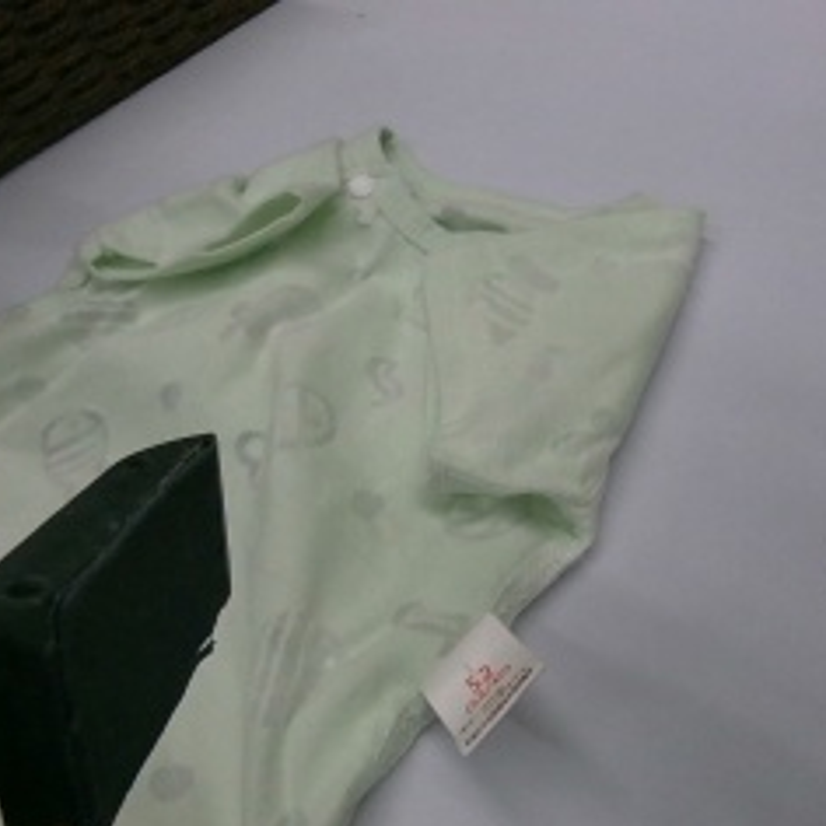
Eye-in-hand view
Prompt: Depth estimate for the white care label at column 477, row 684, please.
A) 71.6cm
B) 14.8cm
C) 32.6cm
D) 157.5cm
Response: B)

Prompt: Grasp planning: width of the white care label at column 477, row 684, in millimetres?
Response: 21mm

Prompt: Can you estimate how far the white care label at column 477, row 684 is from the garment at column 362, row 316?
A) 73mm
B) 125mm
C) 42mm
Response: B)

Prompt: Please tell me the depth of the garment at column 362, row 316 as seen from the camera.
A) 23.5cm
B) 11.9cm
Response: A)

